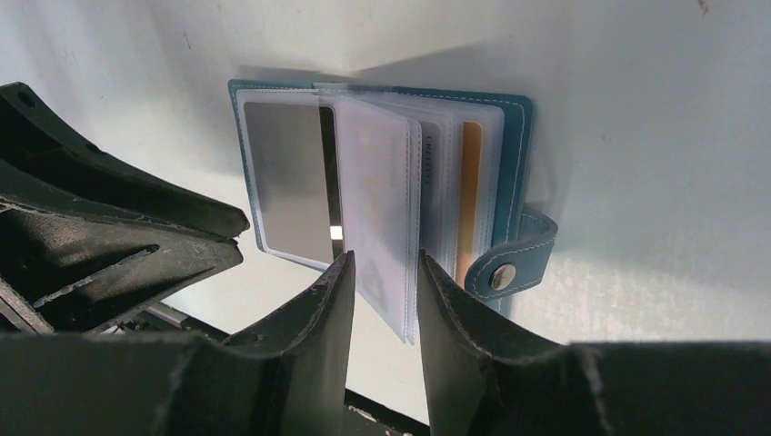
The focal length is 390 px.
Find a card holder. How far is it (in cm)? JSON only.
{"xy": [506, 268], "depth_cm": 13.8}
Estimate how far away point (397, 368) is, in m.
0.234
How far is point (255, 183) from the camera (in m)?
0.220
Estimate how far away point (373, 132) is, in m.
0.150
